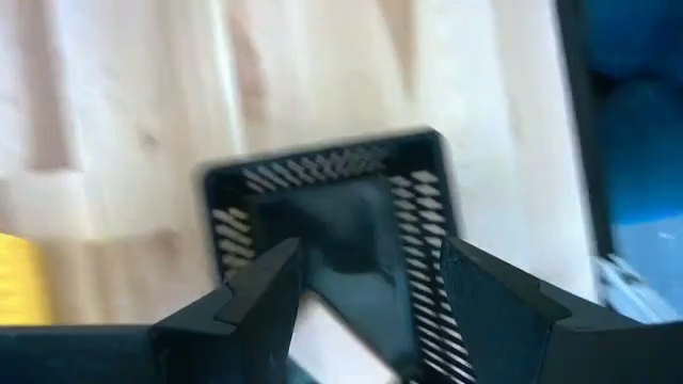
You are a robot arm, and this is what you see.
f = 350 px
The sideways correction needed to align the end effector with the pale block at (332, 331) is 0.6 inches left.
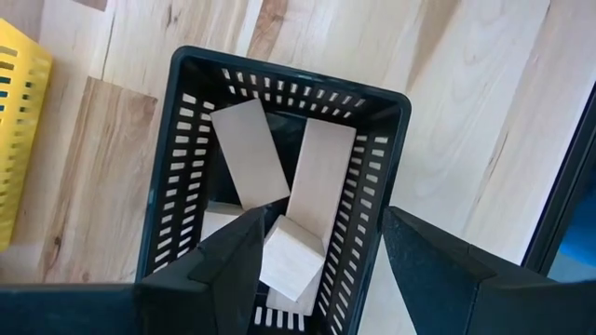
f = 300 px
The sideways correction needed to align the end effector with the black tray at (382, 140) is 1.3 inches right.
